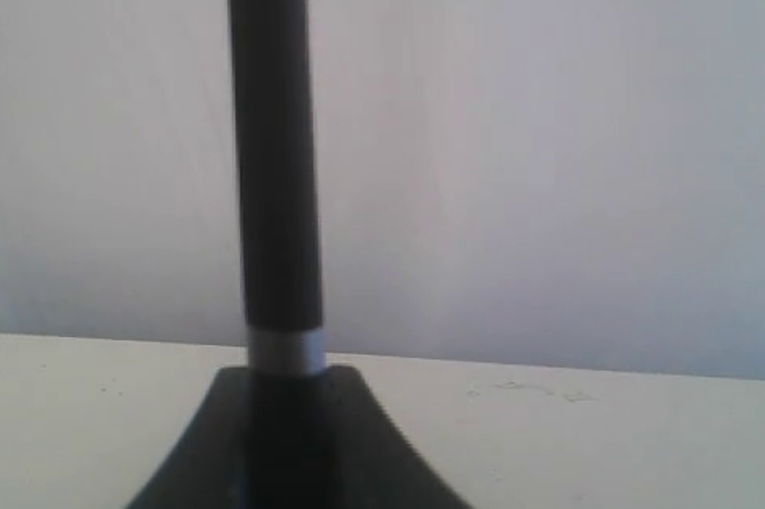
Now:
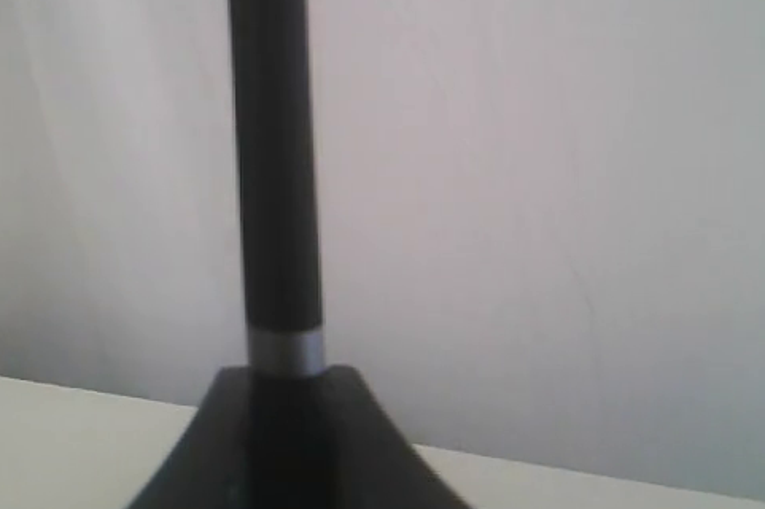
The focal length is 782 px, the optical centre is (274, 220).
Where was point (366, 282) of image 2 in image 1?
[82, 218]
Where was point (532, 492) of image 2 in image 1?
[185, 368]
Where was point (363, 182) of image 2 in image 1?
[65, 138]
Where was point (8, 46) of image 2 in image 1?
out of view
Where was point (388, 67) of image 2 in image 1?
[66, 45]
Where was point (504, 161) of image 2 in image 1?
[161, 119]
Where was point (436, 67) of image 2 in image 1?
[100, 45]
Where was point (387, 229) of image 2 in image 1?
[90, 175]
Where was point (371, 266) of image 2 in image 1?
[84, 205]
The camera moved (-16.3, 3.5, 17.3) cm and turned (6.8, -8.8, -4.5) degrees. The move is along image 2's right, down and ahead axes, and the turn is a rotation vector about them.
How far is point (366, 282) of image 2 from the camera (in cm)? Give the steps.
In image 1: (82, 218)
Lens distortion: small
With the camera's turn undone = (82, 218) rotated by (-6.8, 8.8, 4.5) degrees = (202, 300)
Parallax in x = 202 - 366 = -164 px
Pixels from centre = 202 - 274 = -72 px
Depth = (focal length * move right - pixels from centre * move ahead) / parallax = (782 * (-16.3) - (-72) * 17.3) / (-164) = (-12746.6 - (-1245.6)) / (-164) = -11501 / (-164) = 70.1 cm
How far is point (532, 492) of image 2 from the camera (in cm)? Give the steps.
In image 1: (185, 368)
Lens distortion: small
With the camera's turn undone = (185, 368) rotated by (-6.8, 8.8, 4.5) degrees = (289, 463)
Parallax in x = 289 - 532 = -243 px
Pixels from centre = 289 - 274 = 15 px
Depth = (focal length * move right - pixels from centre * move ahead) / parallax = (782 * (-16.3) - 15 * 17.3) / (-243) = (-12746.6 - 259.5) / (-243) = -13006.1 / (-243) = 53.5 cm
